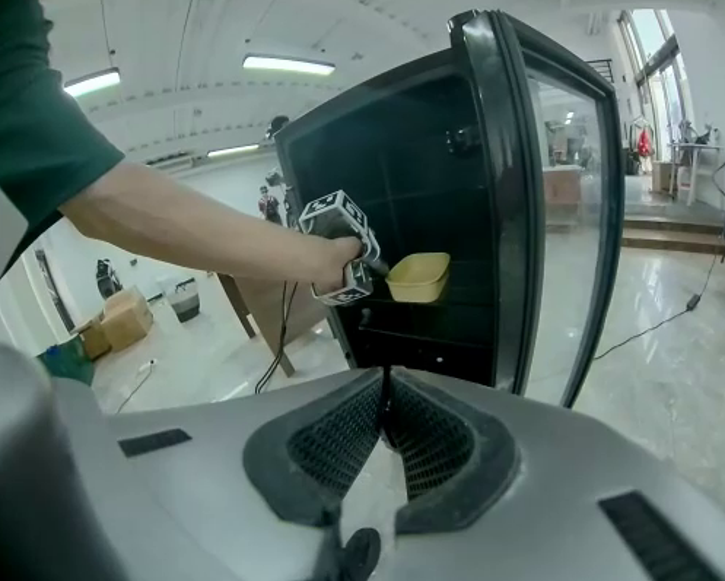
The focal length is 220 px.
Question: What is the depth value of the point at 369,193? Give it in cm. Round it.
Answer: 38

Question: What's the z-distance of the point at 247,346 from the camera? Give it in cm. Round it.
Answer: 177

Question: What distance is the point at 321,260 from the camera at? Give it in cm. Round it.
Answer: 28

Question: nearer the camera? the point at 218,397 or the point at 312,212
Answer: point at 312,212

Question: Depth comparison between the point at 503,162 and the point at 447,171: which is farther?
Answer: point at 447,171

